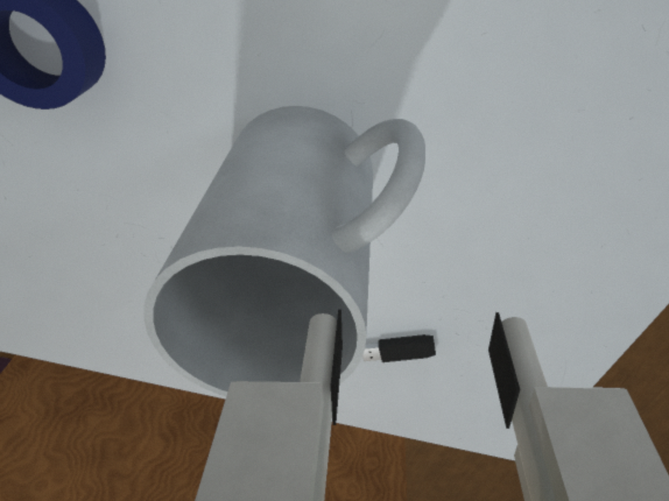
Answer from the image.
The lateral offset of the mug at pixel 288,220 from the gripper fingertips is 38 millimeters to the left.
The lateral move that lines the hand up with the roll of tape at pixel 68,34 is 136 millimeters to the left.
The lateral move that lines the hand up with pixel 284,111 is 53 millimeters to the left.
